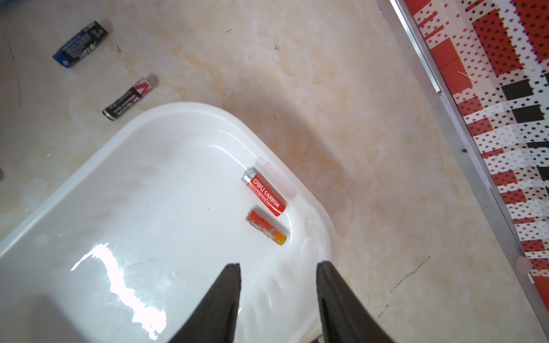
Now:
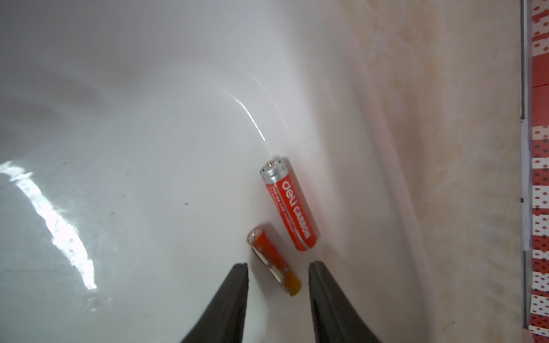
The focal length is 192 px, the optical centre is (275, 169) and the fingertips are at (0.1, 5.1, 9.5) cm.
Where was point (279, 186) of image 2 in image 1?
[252, 183]
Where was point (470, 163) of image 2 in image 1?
[395, 139]
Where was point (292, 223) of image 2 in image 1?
[266, 201]
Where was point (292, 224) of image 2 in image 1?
[267, 201]
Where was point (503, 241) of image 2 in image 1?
[450, 186]
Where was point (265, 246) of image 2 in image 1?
[256, 218]
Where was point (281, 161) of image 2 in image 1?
[250, 169]
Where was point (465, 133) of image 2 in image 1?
[383, 122]
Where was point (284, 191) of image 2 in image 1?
[255, 184]
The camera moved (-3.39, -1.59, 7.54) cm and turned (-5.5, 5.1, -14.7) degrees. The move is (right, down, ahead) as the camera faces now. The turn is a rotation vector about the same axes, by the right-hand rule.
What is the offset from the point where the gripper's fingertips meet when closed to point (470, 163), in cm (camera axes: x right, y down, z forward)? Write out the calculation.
In image 1: (395, 139)
Lens distortion: small
Without the rotation = (395, 139) rotated by (5.5, -5.1, 14.7) degrees = (380, 150)
Shift in x = 380 - 470 = -90 px
Pixels from centre = 380 - 275 = 105 px
Depth = (focal length * move right - pixels from centre * move ahead) / shift = (192 * (-3.39) - 105 * 7.54) / (-90) = (-650.88 - 791.7) / (-90) = -1442.58 / (-90) = 16.0 cm
Right of the camera = (x - centre x) * depth / focal length = (470 - 275) * 16.0 / 192 = 16.2 cm
Down from the camera = (y - centre y) * depth / focal length = (163 - 169) * 16.0 / 192 = -0.5 cm
Offset = (right, down, depth) - fingertips = (16.2, -0.5, 16.0) - (0.1, 5.1, 9.5) = (16.1, -5.6, 6.5) cm
Between the fingers? no
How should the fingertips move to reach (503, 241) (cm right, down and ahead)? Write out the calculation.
In image 1: (450, 186)
Lens distortion: small
Without the rotation = (450, 186) rotated by (5.5, -5.1, 14.7) degrees = (412, 205)
Shift in x = 412 - 503 = -91 px
Pixels from centre = 412 - 275 = 137 px
Depth = (focal length * move right - pixels from centre * move ahead) / shift = (192 * (-3.39) - 137 * 7.54) / (-91) = (-650.88 - 1032.98) / (-91) = -1683.86 / (-91) = 18.5 cm
Right of the camera ~ 22.0 cm
Down from the camera ~ 6.6 cm
Offset = (right, down, depth) - fingertips = (22.0, 6.6, 18.5) - (0.1, 5.1, 9.5) = (21.9, 1.5, 9.0) cm
Between the fingers? no
